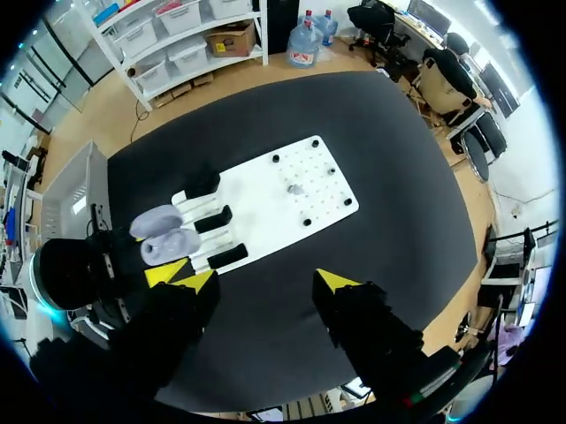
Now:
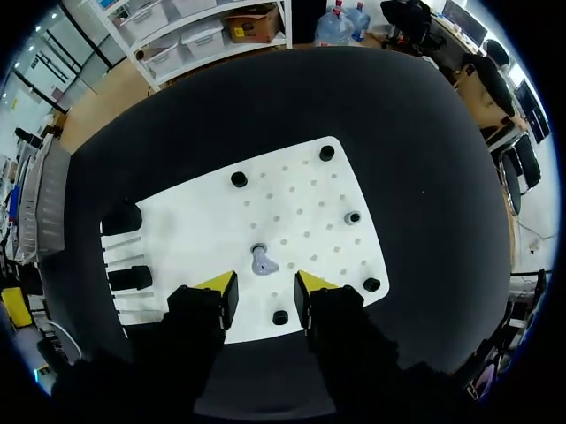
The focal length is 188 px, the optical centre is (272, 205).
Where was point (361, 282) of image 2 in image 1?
[343, 202]
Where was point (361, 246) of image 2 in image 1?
[339, 185]
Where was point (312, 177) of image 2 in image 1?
[309, 155]
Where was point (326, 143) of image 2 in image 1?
[314, 139]
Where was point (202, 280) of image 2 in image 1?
[263, 211]
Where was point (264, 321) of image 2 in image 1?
[299, 227]
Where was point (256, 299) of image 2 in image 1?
[293, 215]
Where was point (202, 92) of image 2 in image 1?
[236, 112]
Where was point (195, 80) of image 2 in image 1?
[228, 103]
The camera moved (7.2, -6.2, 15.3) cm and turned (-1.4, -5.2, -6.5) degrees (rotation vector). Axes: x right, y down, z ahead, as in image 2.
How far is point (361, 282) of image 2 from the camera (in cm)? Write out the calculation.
In image 1: (343, 202)
Lens distortion: too large to triangulate
Depth ~ 13.7 cm
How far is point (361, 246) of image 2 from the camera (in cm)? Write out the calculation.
In image 1: (339, 185)
Lens distortion: too large to triangulate
Depth ~ 14.3 cm
